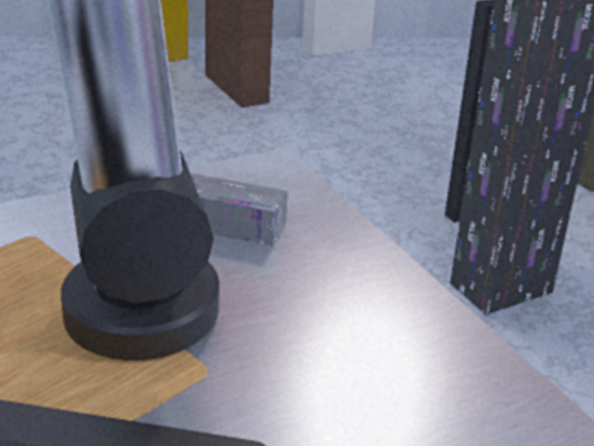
Distance of point (376, 437) from the lens (cm)? Reply in plain English. Judging by eye, point (376, 437) is 67.8 cm from the camera.
Distance of point (527, 154) from the lens (cm)? Reply in plain English. Judging by eye, point (527, 154) is 194.7 cm from the camera.
Distance of point (148, 353) from the lens (cm)? Reply in plain English. Judging by eye, point (148, 353) is 73.1 cm from the camera.
Distance of point (98, 283) from the lens (cm)? Reply in plain English. Judging by eye, point (98, 283) is 69.4 cm from the camera.
